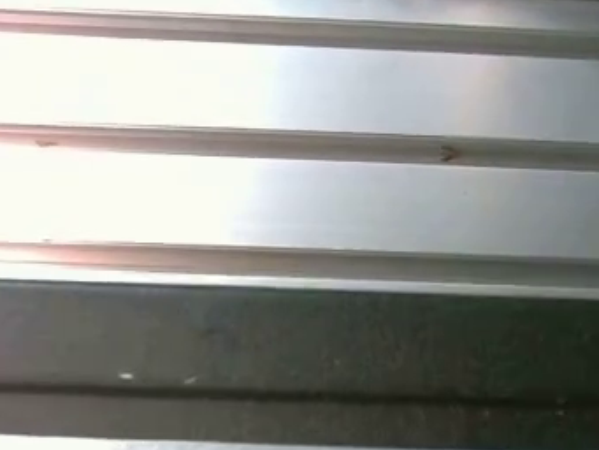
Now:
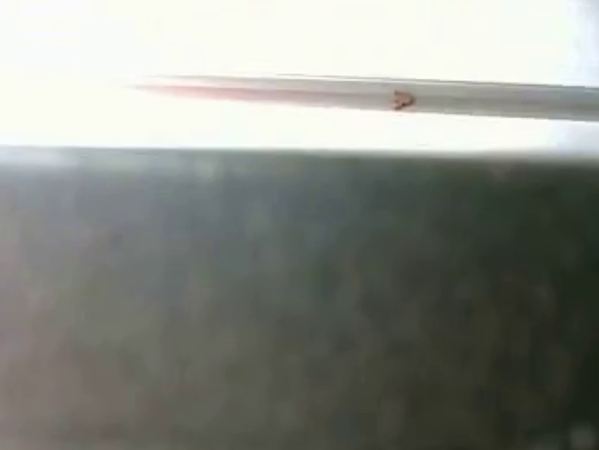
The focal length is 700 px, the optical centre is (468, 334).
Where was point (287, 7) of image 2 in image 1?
[350, 75]
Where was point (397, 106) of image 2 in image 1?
[444, 158]
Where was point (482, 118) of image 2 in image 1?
[514, 169]
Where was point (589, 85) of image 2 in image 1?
out of view
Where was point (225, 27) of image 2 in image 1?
[298, 91]
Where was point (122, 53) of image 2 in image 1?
[211, 113]
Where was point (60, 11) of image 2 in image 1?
[160, 77]
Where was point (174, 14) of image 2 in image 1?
[255, 80]
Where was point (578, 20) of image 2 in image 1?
[595, 86]
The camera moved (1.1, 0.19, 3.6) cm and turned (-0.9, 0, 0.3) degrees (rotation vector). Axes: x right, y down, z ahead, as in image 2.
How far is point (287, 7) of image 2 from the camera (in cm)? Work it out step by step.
Match in image 1: (350, 75)
Lens distortion: small
Corrected for the turn = (350, 75) rotated by (0.9, 0, -0.3) degrees = (348, 63)
Parallax in x = 348 − 287 = 61 px
Pixels from centre = 348 − 468 = -120 px
Depth = (focal length × move right − pixels from centre × move ahead) ÷ parallax = (700 × 1.1 − (-120) × 3.6) ÷ 61 = (770 − (-432)) ÷ 61 = 1202 ÷ 61 = 19.7 cm
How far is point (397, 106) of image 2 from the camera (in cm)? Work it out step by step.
Match in image 1: (444, 158)
Lens distortion: small
Corrected for the turn = (444, 158) rotated by (0.9, 0, -0.3) degrees = (443, 146)
Parallax in x = 443 − 397 = 46 px
Pixels from centre = 443 − 468 = -25 px
Depth = (focal length × move right − pixels from centre × move ahead) ÷ parallax = (700 × 1.1 − (-25) × 3.6) ÷ 46 = (770 − (-90)) ÷ 46 = 860 ÷ 46 = 18.7 cm
